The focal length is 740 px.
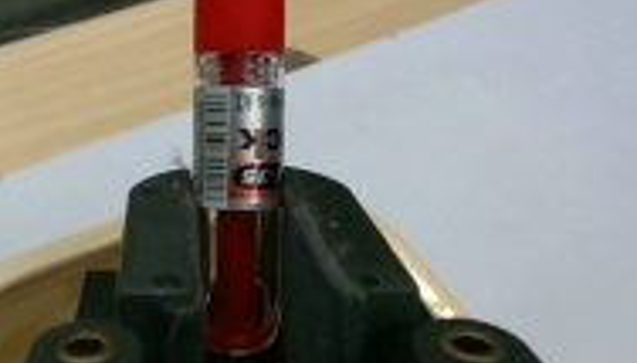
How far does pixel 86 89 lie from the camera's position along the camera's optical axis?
0.333 m

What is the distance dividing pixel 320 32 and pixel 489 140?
0.113 meters

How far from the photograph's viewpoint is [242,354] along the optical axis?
0.316 ft

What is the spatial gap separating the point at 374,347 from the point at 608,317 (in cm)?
22.3

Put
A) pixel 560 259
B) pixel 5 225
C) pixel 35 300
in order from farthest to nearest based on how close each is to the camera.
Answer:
1. pixel 560 259
2. pixel 5 225
3. pixel 35 300

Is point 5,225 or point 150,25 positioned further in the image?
point 150,25

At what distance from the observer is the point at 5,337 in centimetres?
11.6

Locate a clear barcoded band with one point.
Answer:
(235, 134)

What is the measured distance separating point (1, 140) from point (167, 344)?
261mm

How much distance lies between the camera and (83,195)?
0.874ft

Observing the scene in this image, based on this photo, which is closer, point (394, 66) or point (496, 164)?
point (496, 164)

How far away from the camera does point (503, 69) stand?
363mm

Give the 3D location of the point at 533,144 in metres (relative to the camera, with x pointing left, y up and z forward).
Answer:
(-0.088, 0.016, 0.333)

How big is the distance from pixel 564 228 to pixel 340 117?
9.7cm

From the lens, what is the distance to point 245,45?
0.097 m

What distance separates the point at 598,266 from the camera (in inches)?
11.58

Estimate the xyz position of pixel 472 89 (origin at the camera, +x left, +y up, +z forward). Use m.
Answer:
(-0.067, 0.041, 0.350)

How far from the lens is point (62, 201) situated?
0.262 meters
